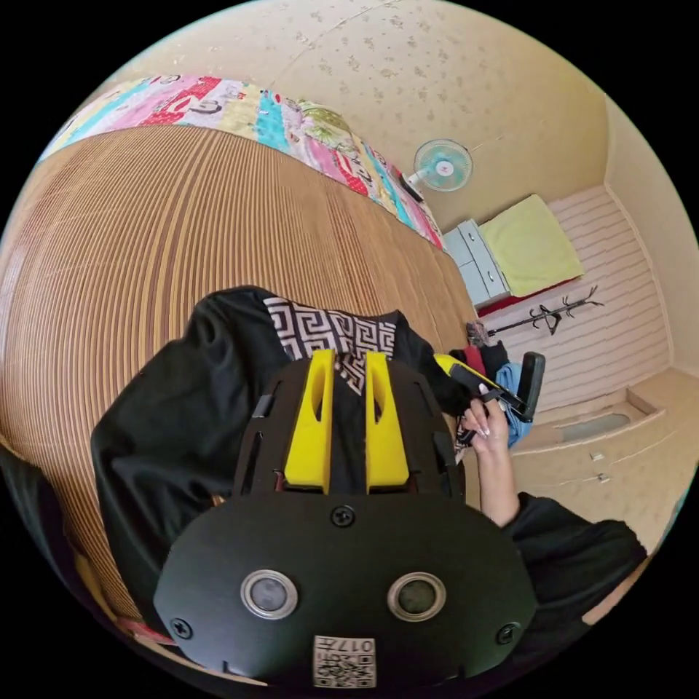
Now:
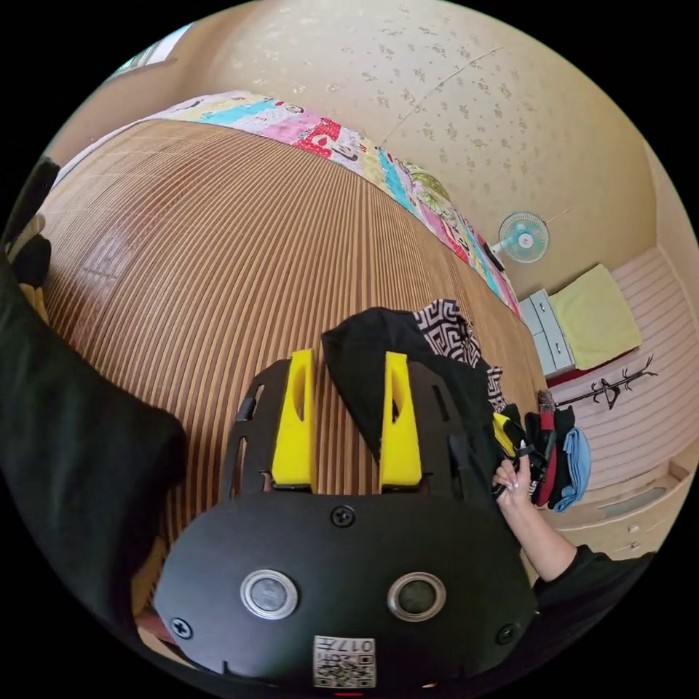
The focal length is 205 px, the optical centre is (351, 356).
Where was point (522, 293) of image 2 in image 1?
[448, 224]
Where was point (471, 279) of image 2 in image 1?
[367, 214]
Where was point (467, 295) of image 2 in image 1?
[357, 231]
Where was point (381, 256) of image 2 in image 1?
[203, 226]
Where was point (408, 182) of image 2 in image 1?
[297, 119]
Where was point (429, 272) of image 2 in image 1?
[289, 220]
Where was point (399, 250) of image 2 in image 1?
[237, 206]
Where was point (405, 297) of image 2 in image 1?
[233, 268]
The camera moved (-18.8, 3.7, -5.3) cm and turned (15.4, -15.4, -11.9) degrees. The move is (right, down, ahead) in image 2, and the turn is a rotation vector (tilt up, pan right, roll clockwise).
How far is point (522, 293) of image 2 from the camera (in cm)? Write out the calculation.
Same point in image 1: (448, 224)
Lens distortion: too large to triangulate
Estimated depth ≈ 210.9 cm
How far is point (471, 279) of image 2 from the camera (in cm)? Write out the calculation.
Same point in image 1: (367, 214)
Lens distortion: too large to triangulate
Estimated depth ≈ 77.7 cm
